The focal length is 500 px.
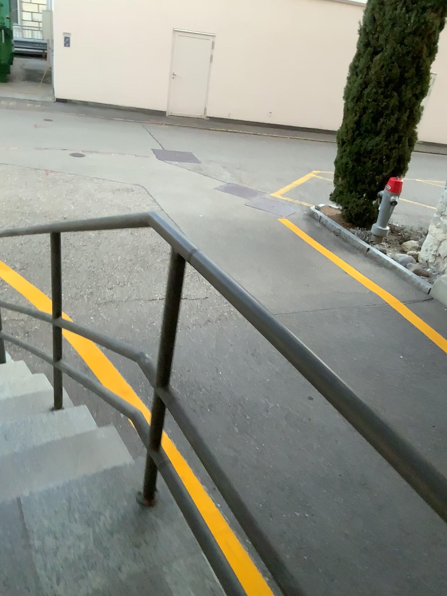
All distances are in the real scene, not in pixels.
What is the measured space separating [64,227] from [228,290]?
1.01 meters

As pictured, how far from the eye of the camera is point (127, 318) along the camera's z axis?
4.17 metres

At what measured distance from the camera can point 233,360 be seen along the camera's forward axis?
3.87 metres

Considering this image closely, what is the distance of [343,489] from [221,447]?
2.47 feet

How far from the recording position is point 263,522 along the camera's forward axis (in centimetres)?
261

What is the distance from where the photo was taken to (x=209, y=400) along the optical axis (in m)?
3.44

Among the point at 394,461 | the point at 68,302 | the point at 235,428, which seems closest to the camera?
the point at 394,461

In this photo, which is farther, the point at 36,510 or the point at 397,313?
the point at 397,313

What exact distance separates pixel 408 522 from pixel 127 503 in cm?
189

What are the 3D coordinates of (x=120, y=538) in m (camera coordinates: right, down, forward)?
(-0.31, 0.72, 1.50)

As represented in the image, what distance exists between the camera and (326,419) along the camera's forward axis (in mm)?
3451

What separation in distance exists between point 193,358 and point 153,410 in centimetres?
242

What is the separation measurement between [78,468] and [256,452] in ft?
4.90

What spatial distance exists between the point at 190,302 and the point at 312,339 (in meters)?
1.14

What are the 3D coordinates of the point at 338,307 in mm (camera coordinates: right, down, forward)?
(1113, 88, 4839)

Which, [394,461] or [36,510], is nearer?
[394,461]

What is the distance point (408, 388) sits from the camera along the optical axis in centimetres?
385

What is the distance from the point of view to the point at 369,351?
426 cm

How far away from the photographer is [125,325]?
4088 mm

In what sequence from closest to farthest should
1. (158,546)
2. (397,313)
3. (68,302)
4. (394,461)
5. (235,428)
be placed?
(394,461)
(158,546)
(235,428)
(68,302)
(397,313)

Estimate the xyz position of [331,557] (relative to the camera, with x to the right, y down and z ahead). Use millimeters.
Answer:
(548, 1319, 2554)

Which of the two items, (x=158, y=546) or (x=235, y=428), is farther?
(x=235, y=428)

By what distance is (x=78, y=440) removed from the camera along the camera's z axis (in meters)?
2.03
